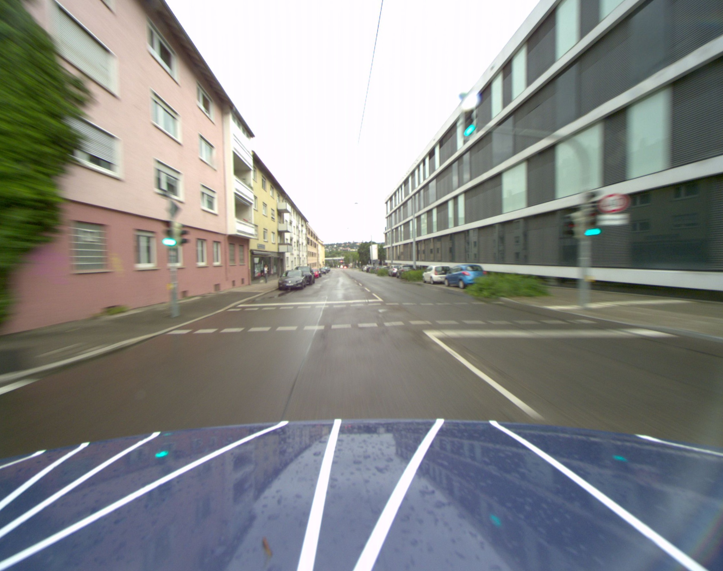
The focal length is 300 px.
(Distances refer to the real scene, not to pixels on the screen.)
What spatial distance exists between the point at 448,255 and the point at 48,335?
107ft

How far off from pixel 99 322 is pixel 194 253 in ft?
22.9

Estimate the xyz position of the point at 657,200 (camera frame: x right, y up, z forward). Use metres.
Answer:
(10.97, 3.22, 12.06)

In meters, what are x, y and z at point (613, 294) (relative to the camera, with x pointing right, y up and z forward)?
(10.93, -0.36, 14.22)

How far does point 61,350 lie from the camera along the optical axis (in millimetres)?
5906

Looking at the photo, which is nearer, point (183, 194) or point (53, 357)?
point (53, 357)

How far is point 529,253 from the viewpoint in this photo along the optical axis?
19871mm

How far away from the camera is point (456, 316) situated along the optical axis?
10.00 m

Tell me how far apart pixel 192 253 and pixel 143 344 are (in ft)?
31.2

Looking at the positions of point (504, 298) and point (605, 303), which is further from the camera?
point (504, 298)

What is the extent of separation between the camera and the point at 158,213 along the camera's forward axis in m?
11.7

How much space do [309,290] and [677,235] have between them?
1769 centimetres

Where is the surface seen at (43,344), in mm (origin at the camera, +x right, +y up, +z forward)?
(-7011, -1292, 6199)

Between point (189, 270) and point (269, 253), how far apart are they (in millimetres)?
16854

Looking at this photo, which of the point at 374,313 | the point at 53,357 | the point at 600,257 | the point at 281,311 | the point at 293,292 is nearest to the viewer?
the point at 53,357

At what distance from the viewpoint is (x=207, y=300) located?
46.7 feet

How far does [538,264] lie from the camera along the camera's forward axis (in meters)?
19.1

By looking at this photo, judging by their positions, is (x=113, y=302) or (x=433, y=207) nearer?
(x=113, y=302)

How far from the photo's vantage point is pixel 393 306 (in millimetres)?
12196

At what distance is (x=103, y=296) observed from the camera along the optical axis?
9.04 metres

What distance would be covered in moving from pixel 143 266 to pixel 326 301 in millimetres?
7582

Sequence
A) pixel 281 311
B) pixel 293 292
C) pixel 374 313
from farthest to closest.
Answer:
1. pixel 293 292
2. pixel 281 311
3. pixel 374 313

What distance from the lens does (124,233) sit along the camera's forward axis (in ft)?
32.5
